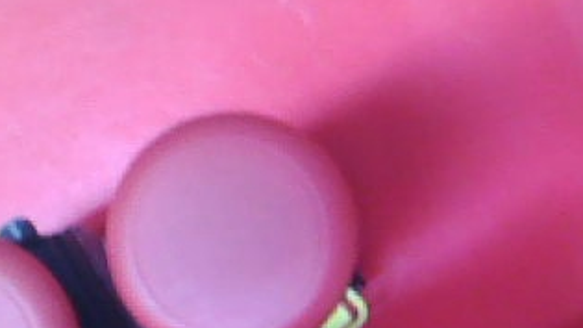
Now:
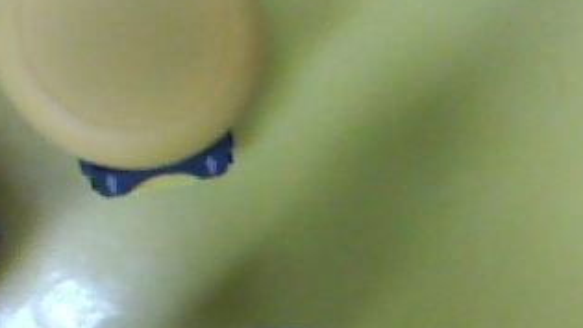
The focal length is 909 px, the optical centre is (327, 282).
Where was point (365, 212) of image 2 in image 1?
out of view
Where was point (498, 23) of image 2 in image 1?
out of view
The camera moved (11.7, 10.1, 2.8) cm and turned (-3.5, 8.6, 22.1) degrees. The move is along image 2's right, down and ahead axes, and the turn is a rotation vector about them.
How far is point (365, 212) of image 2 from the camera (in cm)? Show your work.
Match in image 1: out of view, so can't triangulate
Estimated depth ≈ 21.4 cm
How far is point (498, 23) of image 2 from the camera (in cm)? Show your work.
Match in image 1: out of view, so can't triangulate
Estimated depth ≈ 21.7 cm
